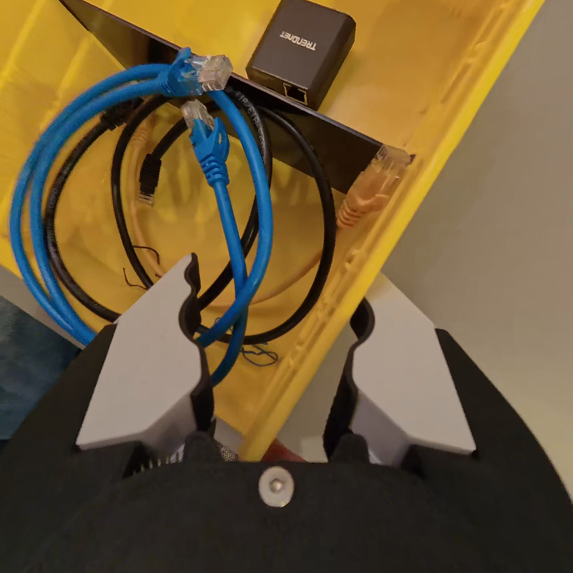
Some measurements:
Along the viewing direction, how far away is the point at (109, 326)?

8.6 cm.

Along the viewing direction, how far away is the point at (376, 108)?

19.4 cm.

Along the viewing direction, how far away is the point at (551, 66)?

18.5 cm.

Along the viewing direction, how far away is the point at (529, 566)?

4.6 cm.

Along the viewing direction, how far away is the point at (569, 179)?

18.3 cm.

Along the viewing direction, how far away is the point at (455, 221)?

19.0 cm.

